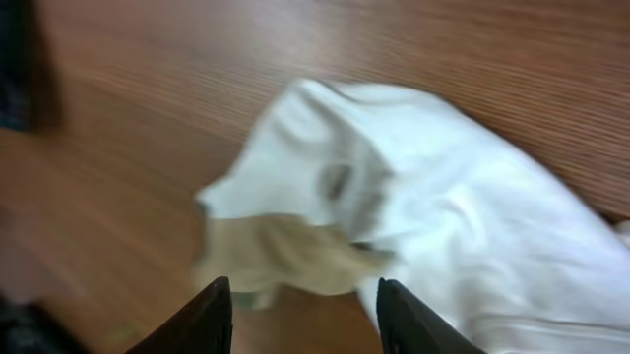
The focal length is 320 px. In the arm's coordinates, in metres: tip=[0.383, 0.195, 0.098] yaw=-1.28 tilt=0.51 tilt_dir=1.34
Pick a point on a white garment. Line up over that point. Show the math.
White garment: at (513, 260)
Spot straight below the gripper: (386, 211)
Error right in the picture: about 0.063 m
Error up in the picture: about -0.017 m
Picture right, in the arm's axes = (cos(yaw), sin(yaw)) = (cos(-1.28), sin(-1.28)) = (0.287, -0.958)
Picture up, in the arm's axes = (-sin(yaw), cos(yaw)) = (0.958, 0.287)
Move = error right * picture right + error up * picture up = 0.063 * (0.287, -0.958) + (-0.017) * (0.958, 0.287) = (0.002, -0.065) m
Goal = tip + move = (0.383, 0.195) + (0.002, -0.065) = (0.385, 0.130) m
Distance to move = sqrt(0.002^2 + (-0.065)^2) = 0.065 m
Lined up before the move (within 0.02 m)? 0.065 >= 0.02, so no
